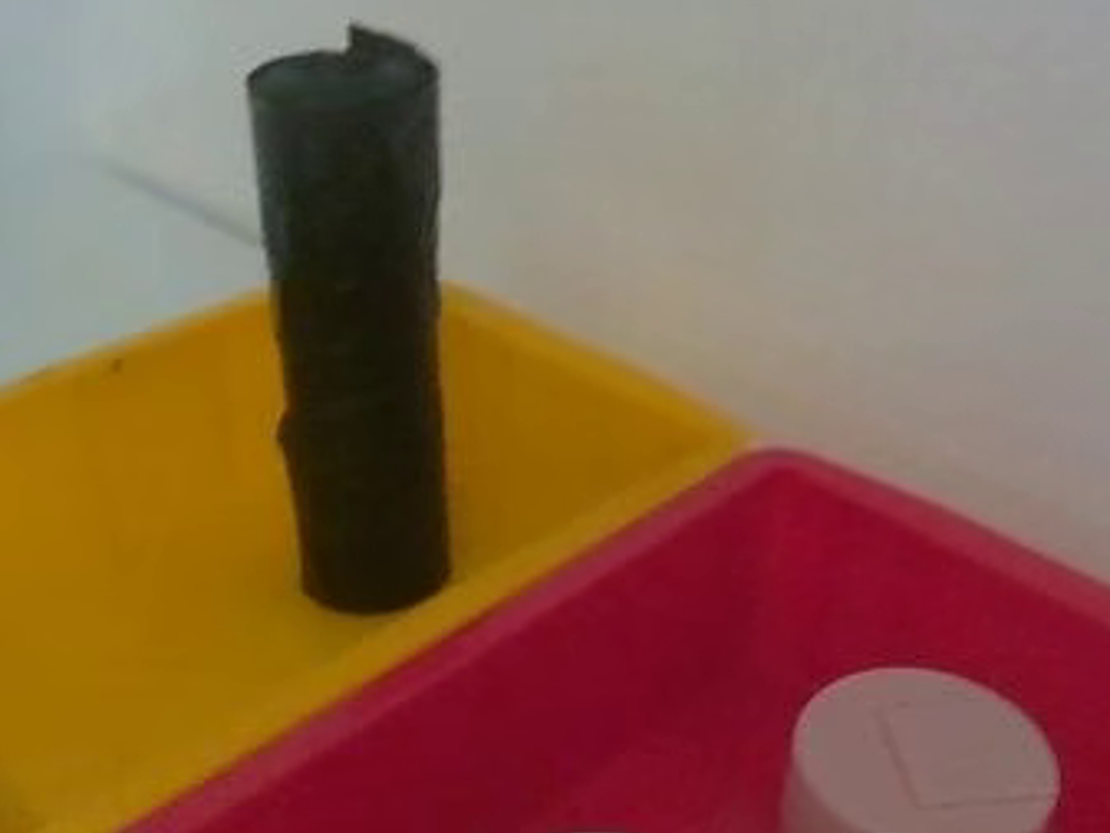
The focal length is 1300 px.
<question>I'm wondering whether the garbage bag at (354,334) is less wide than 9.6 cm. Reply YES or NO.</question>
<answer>YES</answer>
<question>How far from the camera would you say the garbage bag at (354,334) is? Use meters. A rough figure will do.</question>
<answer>0.33 m</answer>
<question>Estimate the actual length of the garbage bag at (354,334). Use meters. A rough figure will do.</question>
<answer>0.16 m</answer>
